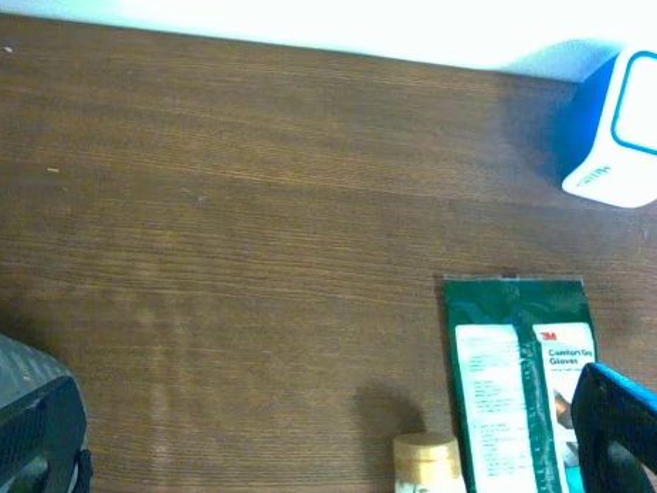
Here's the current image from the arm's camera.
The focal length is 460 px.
The forward offset of the green packet seen at x=520, y=317 from the gripper's fingertips along the tool axis is 26.2 centimetres.
The green packet seen at x=520, y=317 is positioned to the gripper's right.
